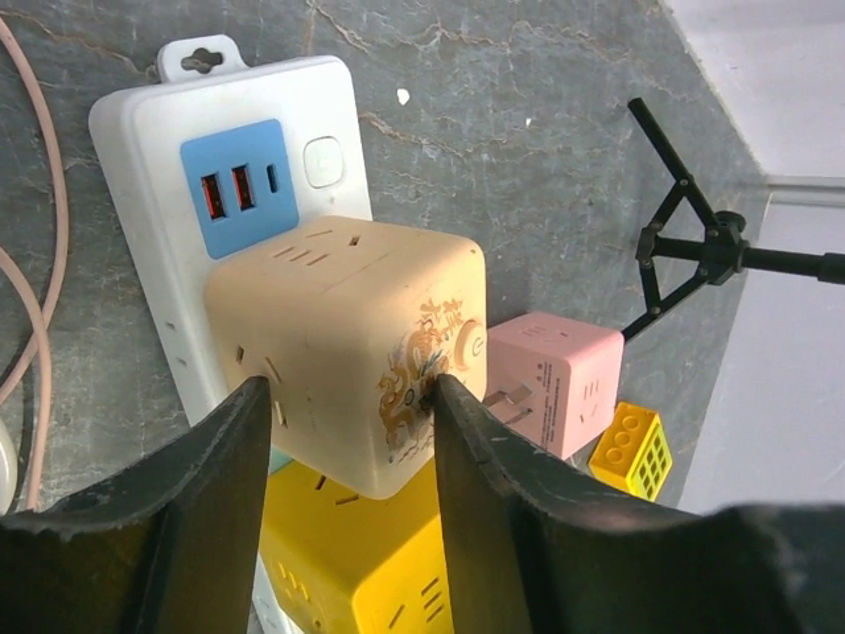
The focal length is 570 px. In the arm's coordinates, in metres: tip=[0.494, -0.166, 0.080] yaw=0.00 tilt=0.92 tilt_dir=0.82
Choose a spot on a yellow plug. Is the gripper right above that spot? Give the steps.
Yellow plug: pixel (345, 304)
Going straight down, the gripper lands at: (348, 390)
Error right in the image: about -0.011 m
Error up in the image: about 0.027 m
Image right, in the arm's axes = (cos(yaw), sin(yaw)) = (cos(0.00), sin(0.00)) = (1.000, 0.000)
Image up, in the arm's axes = (-sin(yaw), cos(yaw)) = (0.000, 1.000)
Move = error right * image right + error up * image up = -0.011 * (1.000, 0.000) + 0.027 * (0.000, 1.000) = (-0.011, 0.027) m
New position = tip + move = (0.494, -0.166) + (-0.011, 0.027) = (0.483, -0.139) m
Distance to move = sqrt((-0.011)^2 + 0.027^2) = 0.029 m
Lined up (within 0.02 m)? 0.029 >= 0.02, so no
